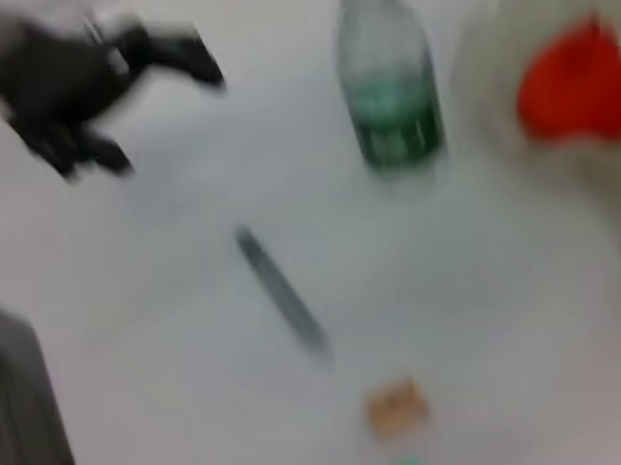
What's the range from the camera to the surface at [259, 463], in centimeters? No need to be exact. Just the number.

40

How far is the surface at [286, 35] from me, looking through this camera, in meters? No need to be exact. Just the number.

0.68

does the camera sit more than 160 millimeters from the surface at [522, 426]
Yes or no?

Yes

